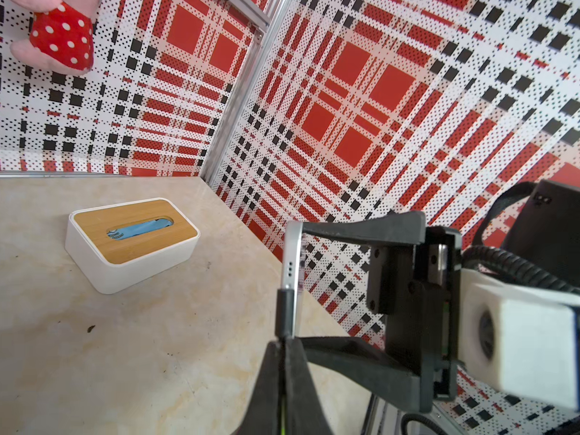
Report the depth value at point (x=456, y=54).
About 0.486 m
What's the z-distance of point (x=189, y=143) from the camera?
About 0.725 m
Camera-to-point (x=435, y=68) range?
About 0.505 m
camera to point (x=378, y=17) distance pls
About 0.543 m
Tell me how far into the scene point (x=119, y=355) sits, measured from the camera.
About 0.319 m
